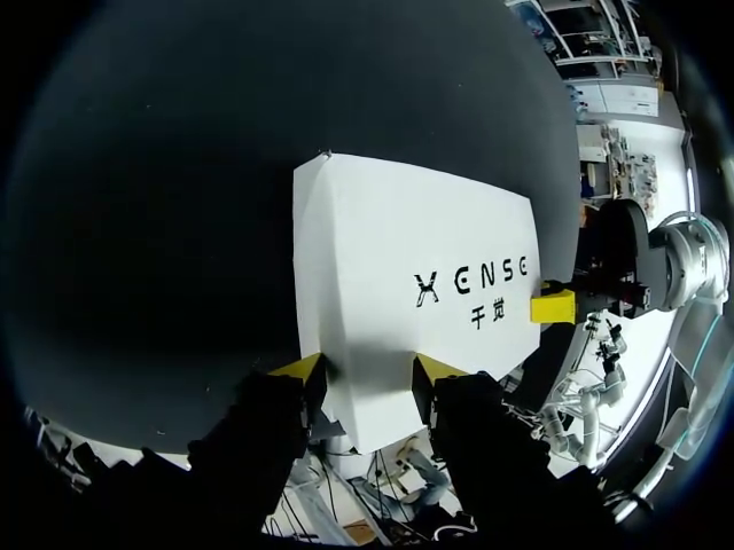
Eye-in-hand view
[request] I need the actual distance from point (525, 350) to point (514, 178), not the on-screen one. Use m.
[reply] That's roughly 0.191 meters.
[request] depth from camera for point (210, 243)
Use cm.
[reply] Close to 10.6 centimeters.
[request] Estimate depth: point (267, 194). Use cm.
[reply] The depth is 11.7 centimeters.
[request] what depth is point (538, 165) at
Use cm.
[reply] Looks like 26.3 centimeters.
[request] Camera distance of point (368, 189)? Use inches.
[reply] It's about 4.1 inches away.
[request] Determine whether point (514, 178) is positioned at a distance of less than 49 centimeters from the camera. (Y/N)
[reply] Y.
